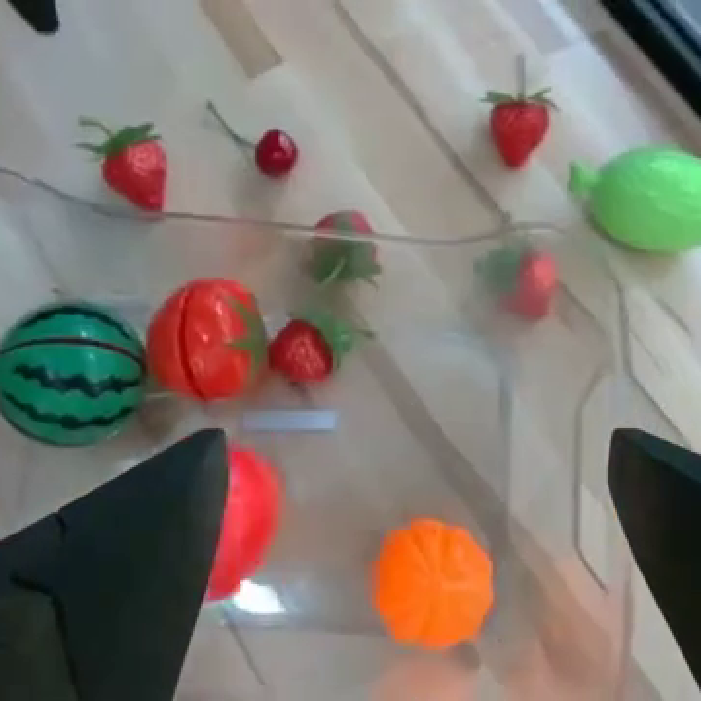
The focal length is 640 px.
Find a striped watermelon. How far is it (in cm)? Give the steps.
Location: (65, 370)
Edge pixels: (15, 428), (120, 323)
Apparent span = √((120 − 15)² + (428 − 323)²) = 148 px
True span ≈ 5.8 cm
Distance = focal length × true span / apparent span = 640 × 5.8 / 148 = 25.1 cm
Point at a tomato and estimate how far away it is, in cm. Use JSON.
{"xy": [205, 335], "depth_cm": 26.3}
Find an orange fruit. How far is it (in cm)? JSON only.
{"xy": [435, 581], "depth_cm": 25.6}
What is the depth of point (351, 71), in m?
0.362
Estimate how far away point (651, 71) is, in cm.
37.1
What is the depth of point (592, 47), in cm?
37.3
